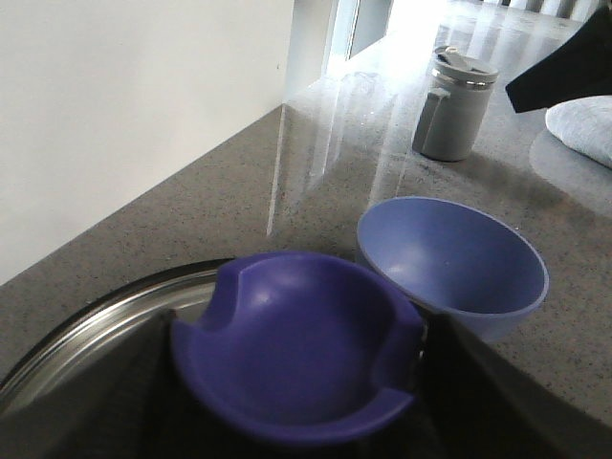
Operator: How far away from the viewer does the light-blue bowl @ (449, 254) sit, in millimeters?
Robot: Depth: 443mm.
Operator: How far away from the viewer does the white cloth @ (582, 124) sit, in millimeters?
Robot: Depth: 719mm.
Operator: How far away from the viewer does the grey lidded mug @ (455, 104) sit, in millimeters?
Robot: Depth: 611mm.
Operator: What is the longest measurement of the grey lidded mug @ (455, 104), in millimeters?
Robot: 143mm or so.
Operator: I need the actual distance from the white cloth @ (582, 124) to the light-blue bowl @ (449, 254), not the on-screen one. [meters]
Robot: Looks like 0.431m.
